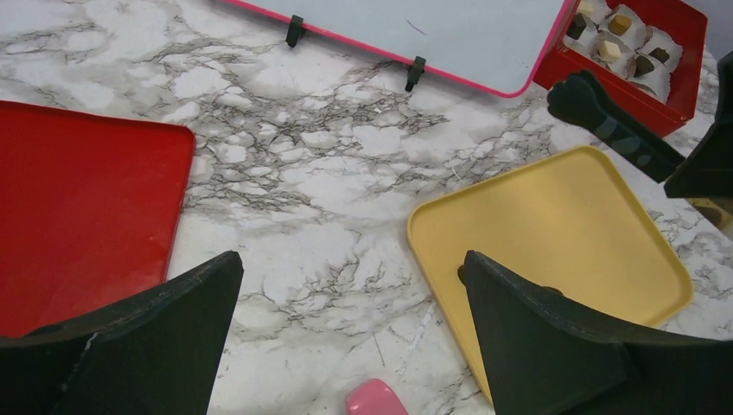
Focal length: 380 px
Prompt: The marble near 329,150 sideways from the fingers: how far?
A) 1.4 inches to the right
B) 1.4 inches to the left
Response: B) 1.4 inches to the left

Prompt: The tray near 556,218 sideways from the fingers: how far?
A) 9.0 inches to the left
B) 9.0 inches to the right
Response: B) 9.0 inches to the right

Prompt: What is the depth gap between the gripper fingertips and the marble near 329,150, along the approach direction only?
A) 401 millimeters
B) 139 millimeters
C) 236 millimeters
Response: C) 236 millimeters

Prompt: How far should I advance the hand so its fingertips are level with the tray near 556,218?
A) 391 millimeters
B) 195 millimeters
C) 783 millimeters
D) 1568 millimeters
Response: B) 195 millimeters

